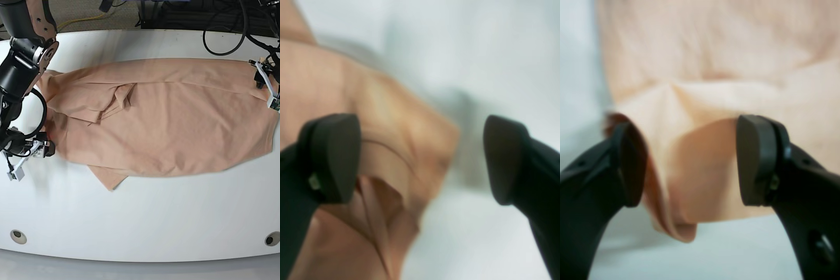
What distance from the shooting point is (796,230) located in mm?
81

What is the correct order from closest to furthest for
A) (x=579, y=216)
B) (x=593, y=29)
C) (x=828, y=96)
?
(x=579, y=216) < (x=828, y=96) < (x=593, y=29)

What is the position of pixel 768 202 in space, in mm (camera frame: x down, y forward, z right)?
(28, 94, 31)

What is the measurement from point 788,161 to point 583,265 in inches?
3.33

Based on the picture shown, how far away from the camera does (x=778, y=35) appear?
0.452ft

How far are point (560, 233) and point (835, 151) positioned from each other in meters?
0.142

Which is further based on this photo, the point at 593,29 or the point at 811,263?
the point at 593,29

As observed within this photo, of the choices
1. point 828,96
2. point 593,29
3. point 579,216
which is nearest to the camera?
point 579,216

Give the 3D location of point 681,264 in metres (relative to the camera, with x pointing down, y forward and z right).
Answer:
(0.115, 0.193, -0.017)

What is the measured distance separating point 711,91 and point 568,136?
0.495 ft

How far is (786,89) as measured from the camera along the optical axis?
0.124 meters

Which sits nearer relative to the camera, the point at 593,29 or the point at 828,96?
the point at 828,96

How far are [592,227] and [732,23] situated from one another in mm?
143

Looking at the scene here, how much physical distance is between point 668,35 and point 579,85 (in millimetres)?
93

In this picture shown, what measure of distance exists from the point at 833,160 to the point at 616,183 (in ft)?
0.404

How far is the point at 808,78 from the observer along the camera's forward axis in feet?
0.403

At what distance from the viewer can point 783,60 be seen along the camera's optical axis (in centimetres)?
12.7

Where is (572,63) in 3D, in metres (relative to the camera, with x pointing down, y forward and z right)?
(-0.067, 0.182, -0.111)

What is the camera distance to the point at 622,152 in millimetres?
88

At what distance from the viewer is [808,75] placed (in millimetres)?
123

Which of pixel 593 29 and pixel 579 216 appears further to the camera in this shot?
pixel 593 29

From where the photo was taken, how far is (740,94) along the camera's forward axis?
126 mm

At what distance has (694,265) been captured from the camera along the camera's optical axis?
0.624 ft
